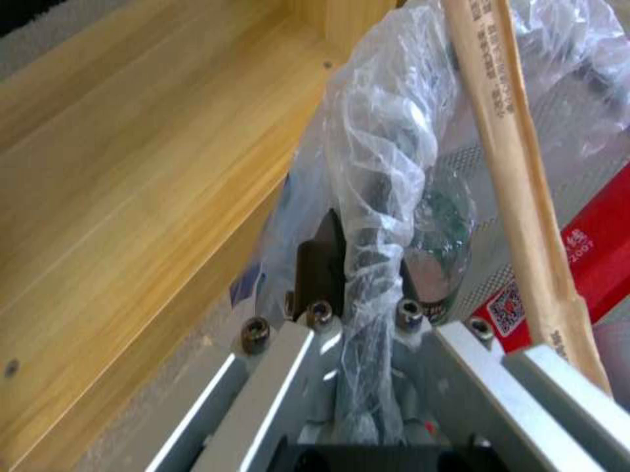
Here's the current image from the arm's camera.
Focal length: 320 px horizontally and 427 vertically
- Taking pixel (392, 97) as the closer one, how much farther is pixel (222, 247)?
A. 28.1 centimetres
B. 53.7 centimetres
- A.
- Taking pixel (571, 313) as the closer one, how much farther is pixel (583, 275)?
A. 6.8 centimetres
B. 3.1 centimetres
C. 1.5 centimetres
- A.
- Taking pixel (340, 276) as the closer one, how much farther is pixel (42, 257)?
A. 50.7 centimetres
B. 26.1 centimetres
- B.
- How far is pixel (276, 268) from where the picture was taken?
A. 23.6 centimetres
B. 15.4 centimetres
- B.
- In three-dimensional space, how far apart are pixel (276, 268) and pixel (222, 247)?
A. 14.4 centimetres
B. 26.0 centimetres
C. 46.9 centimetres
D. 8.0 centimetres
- B.
